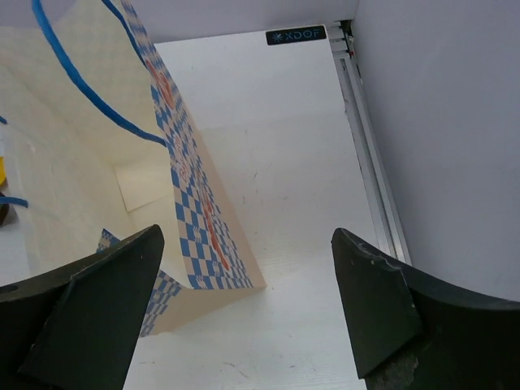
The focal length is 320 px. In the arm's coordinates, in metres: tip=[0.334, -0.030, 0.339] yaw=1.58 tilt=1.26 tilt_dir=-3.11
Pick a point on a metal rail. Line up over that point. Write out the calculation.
Metal rail: pixel (370, 162)
Where the gripper would land: (267, 293)
Gap right in the picture ≈ 0.166 m
Gap up in the picture ≈ 0.205 m
Picture right, in the arm's axes = (cos(yaw), sin(yaw)) = (cos(1.58), sin(1.58)) = (-0.009, 1.000)
Picture up, in the arm's axes = (-sin(yaw), cos(yaw)) = (-1.000, -0.009)
Move = gap right × picture right + gap up × picture up = 0.166 × (-0.009, 1.000) + 0.205 × (-1.000, -0.009) = (-0.206, 0.164) m
New position = tip + move = (0.334, -0.030) + (-0.206, 0.164) = (0.128, 0.134) m
Distance to move = √((-0.206)² + 0.164²) = 0.263 m
Lined up before moving (within 0.02 m)? 0.263 ≥ 0.02, so no
